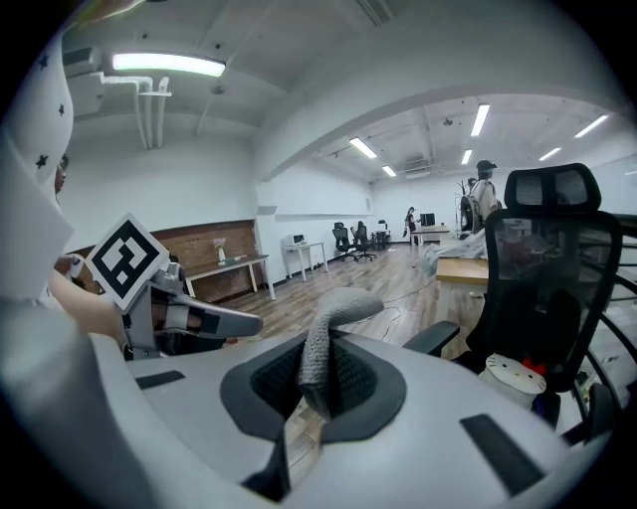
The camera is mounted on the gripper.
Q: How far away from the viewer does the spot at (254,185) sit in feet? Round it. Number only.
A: 8
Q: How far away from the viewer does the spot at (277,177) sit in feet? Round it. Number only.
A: 10
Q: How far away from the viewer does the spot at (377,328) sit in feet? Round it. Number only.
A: 4
